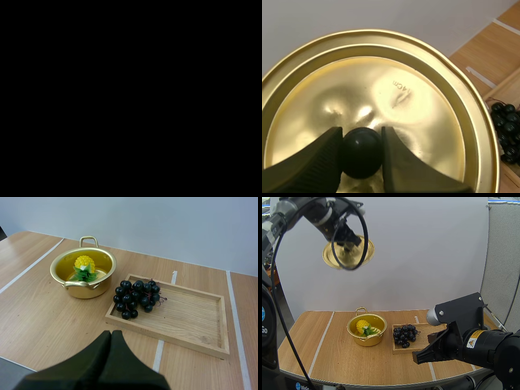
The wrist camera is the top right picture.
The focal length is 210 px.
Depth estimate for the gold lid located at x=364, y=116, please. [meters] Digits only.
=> 0.146
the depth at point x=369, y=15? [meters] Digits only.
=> 0.309
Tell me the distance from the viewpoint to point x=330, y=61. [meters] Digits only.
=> 0.154
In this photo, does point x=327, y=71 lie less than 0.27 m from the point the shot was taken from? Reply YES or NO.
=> YES.
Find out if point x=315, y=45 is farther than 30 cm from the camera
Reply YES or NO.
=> NO.
